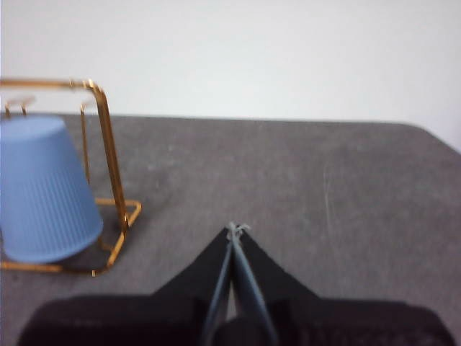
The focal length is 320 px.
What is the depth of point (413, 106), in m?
0.755
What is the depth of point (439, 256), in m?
0.352
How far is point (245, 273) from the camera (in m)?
0.094
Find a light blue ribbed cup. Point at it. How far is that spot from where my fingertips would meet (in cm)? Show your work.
Where the fingertips would meet: at (236, 234), depth ~ 13.4 cm
Light blue ribbed cup: at (52, 220), depth ~ 26.3 cm
Forward = object depth - fingertip depth = 26.3 - 13.4 = 12.9 cm
Right of the fingertips ~ -14.8 cm
Down from the fingertips ~ 1.3 cm
Total distance = sqrt(forward**2 + right**2 + down**2) = sqrt(12.9**2 + (-14.8)**2 + 1.3**2) = 19.7 cm
